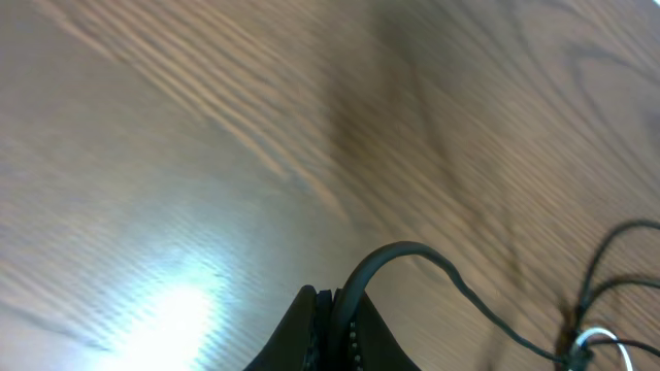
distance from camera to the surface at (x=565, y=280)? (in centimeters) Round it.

Close to 31 centimeters.

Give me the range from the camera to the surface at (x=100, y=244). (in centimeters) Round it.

The camera is 25 centimeters from the surface at (x=100, y=244).

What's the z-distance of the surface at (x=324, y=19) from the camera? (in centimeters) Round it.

Roughly 28 centimeters from the viewpoint.

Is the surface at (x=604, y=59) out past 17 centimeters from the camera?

Yep.

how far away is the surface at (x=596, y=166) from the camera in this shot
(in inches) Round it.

About 12 inches.

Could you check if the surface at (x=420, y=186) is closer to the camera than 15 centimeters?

Nope.

